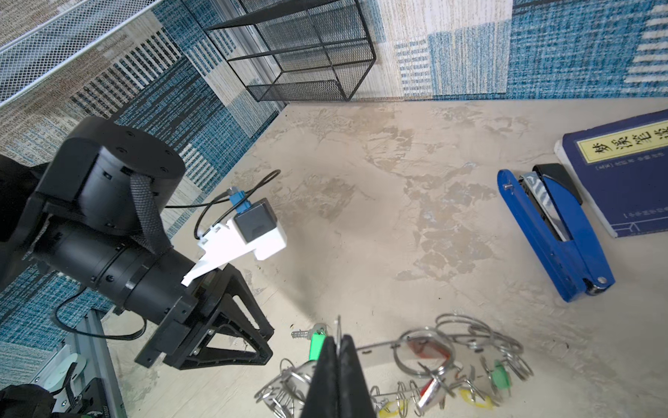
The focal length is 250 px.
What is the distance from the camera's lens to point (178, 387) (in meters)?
0.382

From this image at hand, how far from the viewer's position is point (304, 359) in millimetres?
323

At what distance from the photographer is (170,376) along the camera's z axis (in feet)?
1.311

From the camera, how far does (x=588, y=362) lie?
8.47 inches

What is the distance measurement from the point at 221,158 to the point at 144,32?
12.14 inches

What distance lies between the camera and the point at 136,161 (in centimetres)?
18.1

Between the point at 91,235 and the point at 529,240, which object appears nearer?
the point at 91,235

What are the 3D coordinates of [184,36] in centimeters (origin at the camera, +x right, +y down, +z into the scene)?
(-36.7, -39.6, 62.6)

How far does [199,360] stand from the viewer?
221 mm

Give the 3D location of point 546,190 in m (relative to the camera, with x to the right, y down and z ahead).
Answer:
(0.245, -0.020, 0.287)

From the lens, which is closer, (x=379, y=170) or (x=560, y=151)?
(x=560, y=151)

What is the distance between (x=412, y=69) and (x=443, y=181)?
0.260 metres

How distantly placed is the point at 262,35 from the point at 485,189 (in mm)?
653

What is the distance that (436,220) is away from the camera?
0.353 m

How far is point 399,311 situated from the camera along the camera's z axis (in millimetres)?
305

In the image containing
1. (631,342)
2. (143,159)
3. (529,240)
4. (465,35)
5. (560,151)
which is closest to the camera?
(143,159)

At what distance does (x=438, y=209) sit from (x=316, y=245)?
0.645ft
